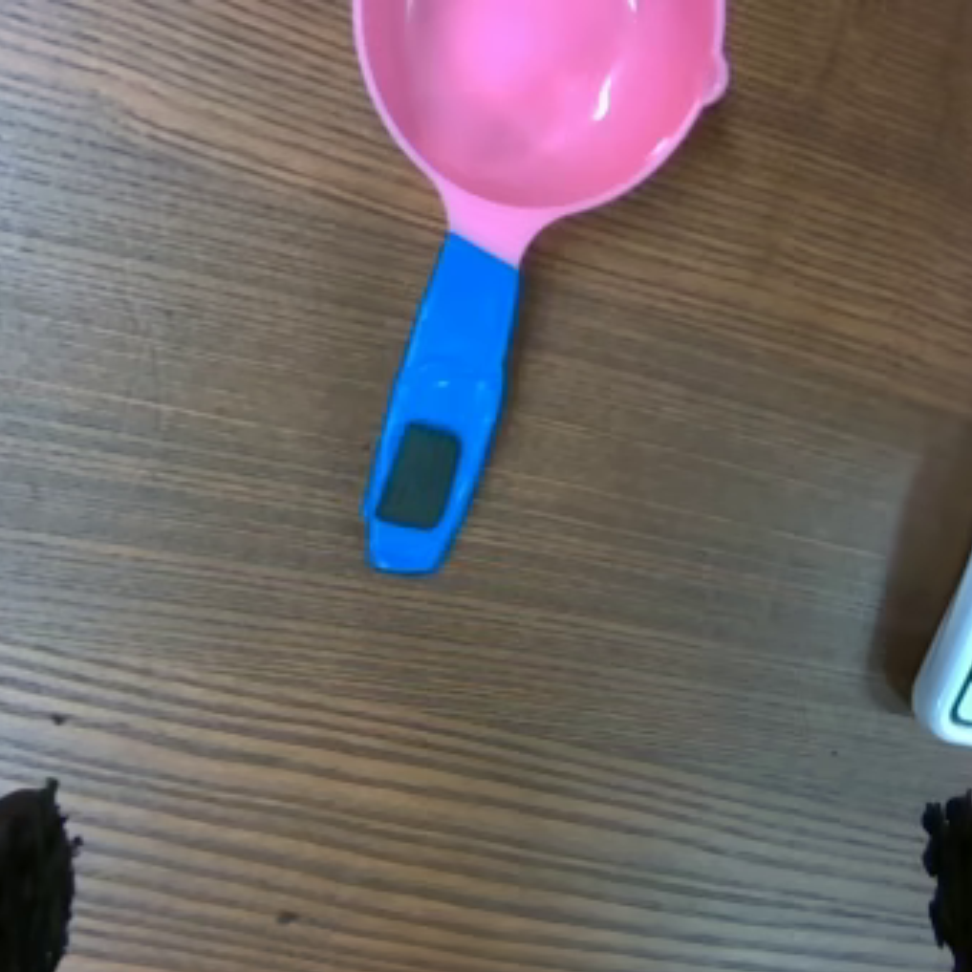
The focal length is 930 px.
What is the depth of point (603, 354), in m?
0.235
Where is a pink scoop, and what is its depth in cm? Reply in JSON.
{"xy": [540, 96], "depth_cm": 21.5}
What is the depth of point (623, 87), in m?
0.212
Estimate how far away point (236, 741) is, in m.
0.239
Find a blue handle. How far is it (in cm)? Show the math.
Pixel: (451, 377)
Edge pixels: (397, 571), (487, 254)
Apparent size = sqrt((487 - 397)^2 + (571 - 254)^2) = 330 px
Actual size: about 7.9 cm
Distance from the camera = focal length * actual size / apparent size = 930 * 7.9 / 330 = 22.3 cm
